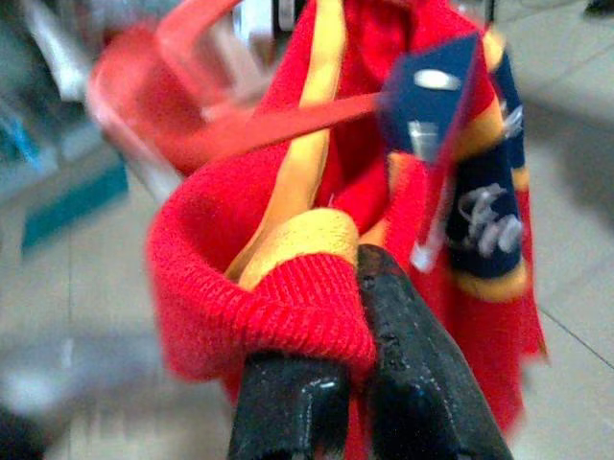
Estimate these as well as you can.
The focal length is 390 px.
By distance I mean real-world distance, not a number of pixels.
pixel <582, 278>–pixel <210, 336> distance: 98.7 centimetres
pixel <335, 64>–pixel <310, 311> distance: 12.2 centimetres
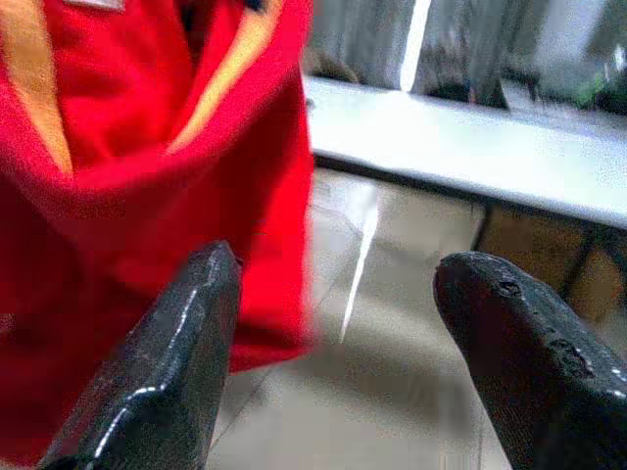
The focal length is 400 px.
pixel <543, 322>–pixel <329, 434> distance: 92.3 centimetres
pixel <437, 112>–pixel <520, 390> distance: 86.3 centimetres
